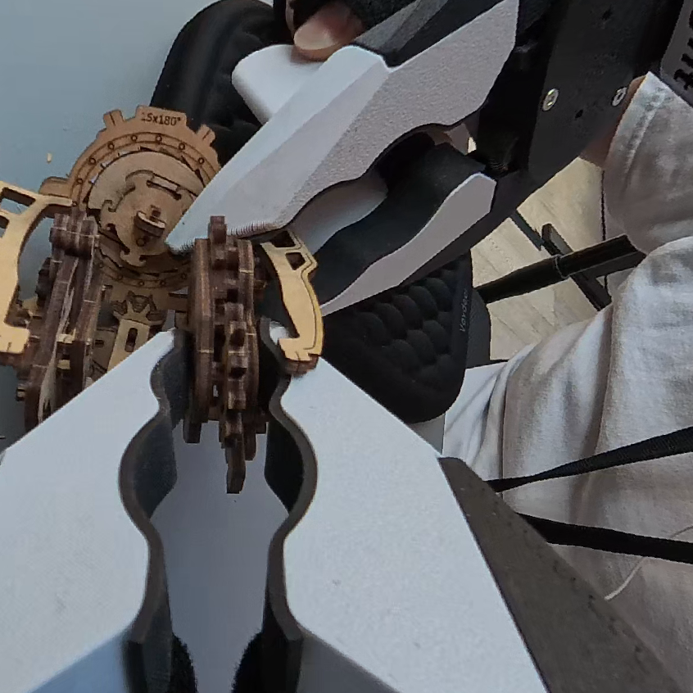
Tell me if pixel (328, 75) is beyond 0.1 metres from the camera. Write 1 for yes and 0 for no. 1
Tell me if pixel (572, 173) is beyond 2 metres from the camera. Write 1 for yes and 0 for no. 1
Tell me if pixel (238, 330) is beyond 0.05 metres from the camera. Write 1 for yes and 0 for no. 1
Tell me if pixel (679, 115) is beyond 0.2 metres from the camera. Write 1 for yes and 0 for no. 1
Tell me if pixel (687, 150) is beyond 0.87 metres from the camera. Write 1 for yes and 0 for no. 0
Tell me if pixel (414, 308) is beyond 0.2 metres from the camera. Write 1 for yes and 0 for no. 1
